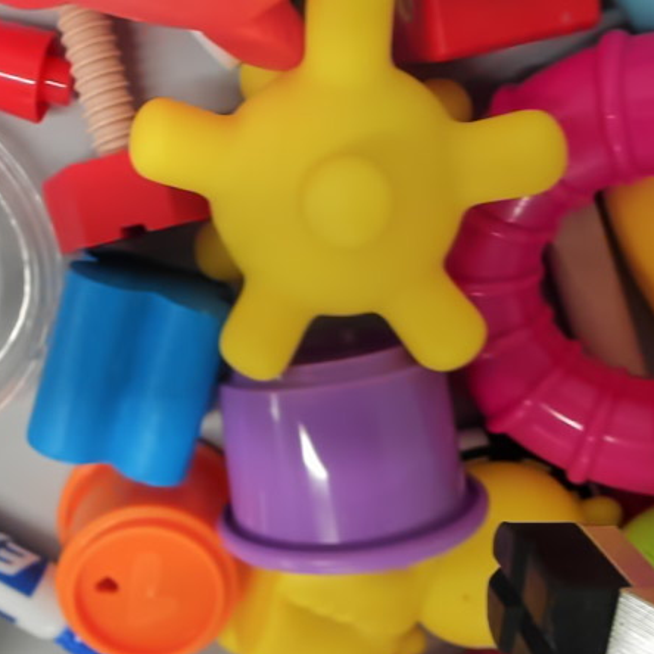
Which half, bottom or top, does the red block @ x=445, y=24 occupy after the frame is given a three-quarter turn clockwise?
top
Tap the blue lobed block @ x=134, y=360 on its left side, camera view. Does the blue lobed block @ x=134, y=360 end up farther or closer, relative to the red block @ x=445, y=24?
closer
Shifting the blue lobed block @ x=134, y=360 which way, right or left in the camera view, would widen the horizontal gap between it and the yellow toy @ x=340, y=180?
left
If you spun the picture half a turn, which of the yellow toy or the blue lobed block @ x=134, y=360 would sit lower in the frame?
the yellow toy
